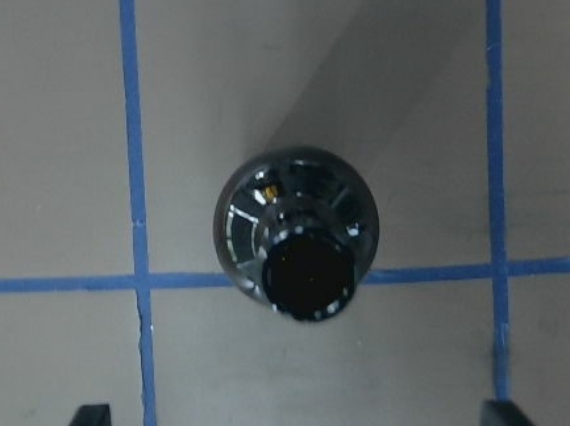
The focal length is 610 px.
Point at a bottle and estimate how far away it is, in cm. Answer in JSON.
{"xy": [295, 230], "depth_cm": 21.4}
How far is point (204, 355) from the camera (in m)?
0.422
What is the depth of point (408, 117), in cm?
40.3
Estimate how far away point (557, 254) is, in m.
0.405
